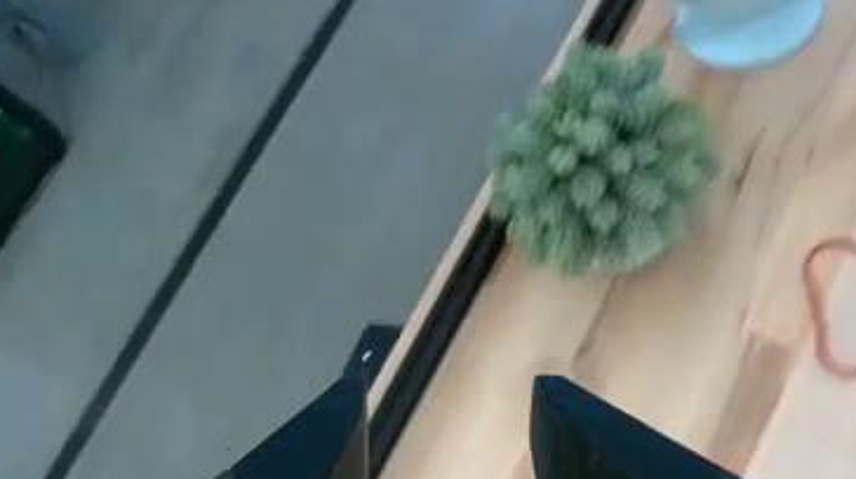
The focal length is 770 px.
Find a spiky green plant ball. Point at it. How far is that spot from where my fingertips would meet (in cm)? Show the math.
Where the fingertips would meet: pixel (456, 413), depth ~ 11.0 cm
Spiky green plant ball: pixel (603, 163), depth ~ 45.5 cm
Forward = object depth - fingertip depth = 45.5 - 11.0 = 34.5 cm
Right of the fingertips ~ 12.0 cm
Down from the fingertips ~ -8.9 cm
Total distance = sqrt(forward**2 + right**2 + down**2) = sqrt(34.5**2 + 12.0**2 + (-8.9)**2) = 37.6 cm
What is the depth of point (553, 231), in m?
0.476
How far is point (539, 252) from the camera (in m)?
0.493
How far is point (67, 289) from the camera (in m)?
2.280
